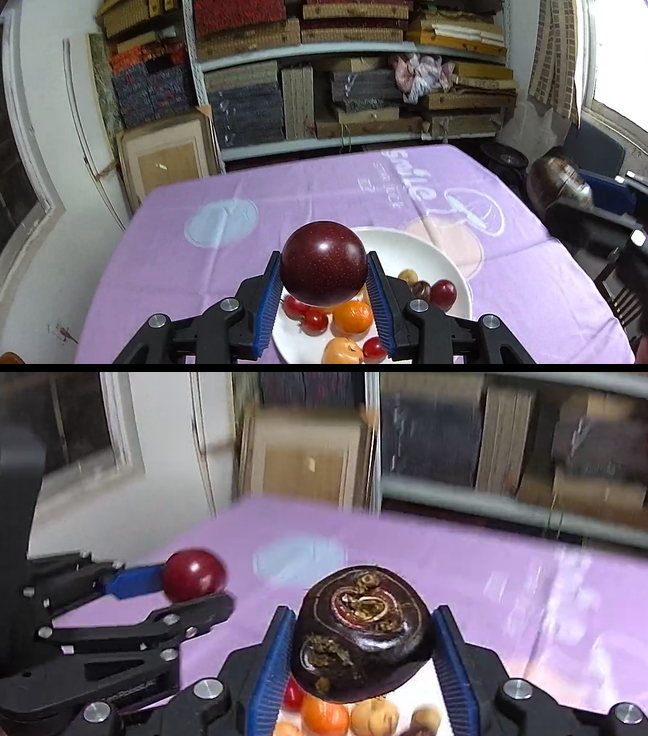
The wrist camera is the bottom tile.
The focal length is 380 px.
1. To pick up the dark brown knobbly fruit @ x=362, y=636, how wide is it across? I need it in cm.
Roughly 4.5 cm.
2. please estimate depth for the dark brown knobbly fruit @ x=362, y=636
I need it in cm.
About 10.7 cm.
